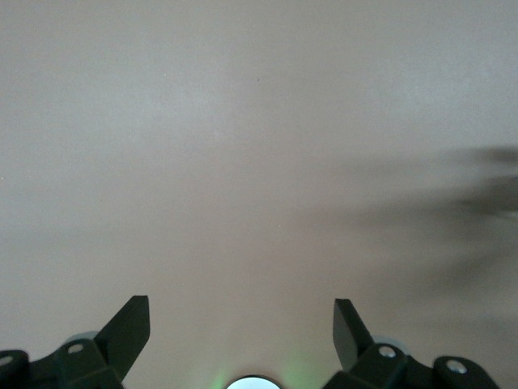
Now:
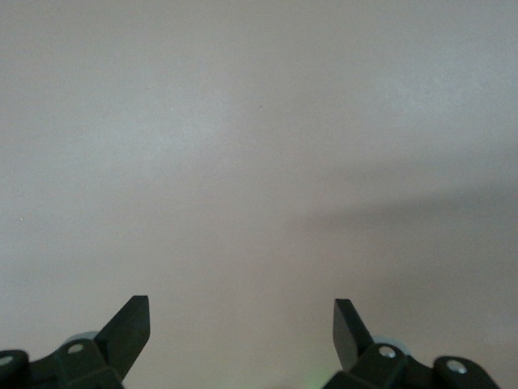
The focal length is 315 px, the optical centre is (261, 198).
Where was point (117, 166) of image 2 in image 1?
[105, 130]
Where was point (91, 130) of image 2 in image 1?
[78, 90]
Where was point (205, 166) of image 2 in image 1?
[195, 138]
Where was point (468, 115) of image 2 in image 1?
[472, 107]
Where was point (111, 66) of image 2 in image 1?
[103, 22]
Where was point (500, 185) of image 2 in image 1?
[497, 182]
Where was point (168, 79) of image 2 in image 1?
[163, 42]
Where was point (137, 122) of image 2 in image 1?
[128, 86]
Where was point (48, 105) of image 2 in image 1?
[33, 59]
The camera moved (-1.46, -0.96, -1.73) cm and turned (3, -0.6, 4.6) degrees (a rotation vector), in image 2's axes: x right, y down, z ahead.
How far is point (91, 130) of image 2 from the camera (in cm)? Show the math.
Match in image 1: (78, 90)
Lens distortion: small
Without the rotation = (78, 90) rotated by (-3, 0.6, -4.6) degrees = (78, 123)
Parallax in x = 78 − 91 = -13 px
Pixels from centre = 78 − 261 = -183 px
Depth = (focal length × move right − pixels from centre × move ahead) / parallax = (315 × (-1.46) − (-183) × (-1.73)) / (-13) = (-459.9 − 316.59) / (-13) = -776.49 / (-13) = 59.7 cm
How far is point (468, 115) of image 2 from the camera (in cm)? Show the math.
Match in image 1: (472, 107)
Lens distortion: small
Without the rotation = (472, 107) rotated by (-3, 0.6, -4.6) degrees = (466, 108)
Parallax in y = 108 − 115 = -7 px, too small to triangulate
Depth ≈ 56.9 cm
